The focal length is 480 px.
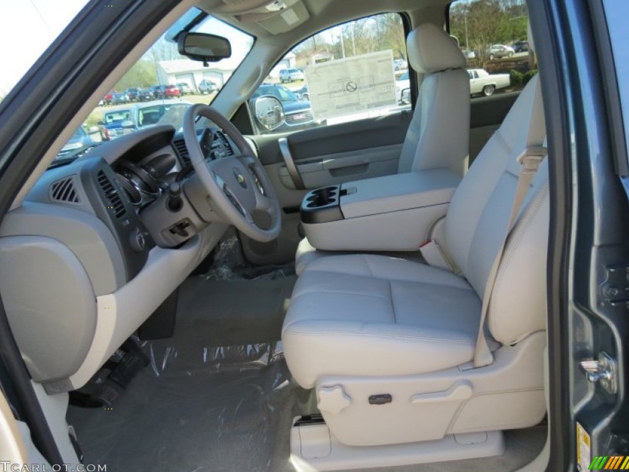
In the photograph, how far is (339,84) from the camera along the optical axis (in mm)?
2694

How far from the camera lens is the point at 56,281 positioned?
115 centimetres

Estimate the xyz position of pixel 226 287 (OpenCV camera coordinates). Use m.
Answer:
(-0.43, 0.25, 2.34)

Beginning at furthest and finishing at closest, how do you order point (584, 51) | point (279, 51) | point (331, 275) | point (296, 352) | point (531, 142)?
1. point (279, 51)
2. point (331, 275)
3. point (296, 352)
4. point (531, 142)
5. point (584, 51)

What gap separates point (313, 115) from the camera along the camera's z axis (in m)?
2.81

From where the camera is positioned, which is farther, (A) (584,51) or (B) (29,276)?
(B) (29,276)

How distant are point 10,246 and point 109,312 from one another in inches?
11.3

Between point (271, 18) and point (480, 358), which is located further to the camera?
point (271, 18)

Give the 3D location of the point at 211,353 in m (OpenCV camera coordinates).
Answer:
(-0.43, 0.49, 2.02)

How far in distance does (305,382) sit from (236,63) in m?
1.85

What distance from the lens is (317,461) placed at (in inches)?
53.5

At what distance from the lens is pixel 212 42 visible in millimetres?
2069

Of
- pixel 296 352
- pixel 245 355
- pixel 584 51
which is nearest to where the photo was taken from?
pixel 584 51

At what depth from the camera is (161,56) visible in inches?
73.5

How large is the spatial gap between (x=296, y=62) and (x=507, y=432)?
6.84ft

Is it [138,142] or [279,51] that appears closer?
[138,142]

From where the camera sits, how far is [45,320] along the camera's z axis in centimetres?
118

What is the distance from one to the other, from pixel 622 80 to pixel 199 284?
1969 mm

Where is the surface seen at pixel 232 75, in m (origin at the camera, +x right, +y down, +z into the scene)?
(-0.44, -0.86, 2.57)

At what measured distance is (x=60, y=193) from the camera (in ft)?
3.95

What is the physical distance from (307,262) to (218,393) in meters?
0.59

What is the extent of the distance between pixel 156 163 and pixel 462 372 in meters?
1.29

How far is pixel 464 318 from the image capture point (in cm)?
133
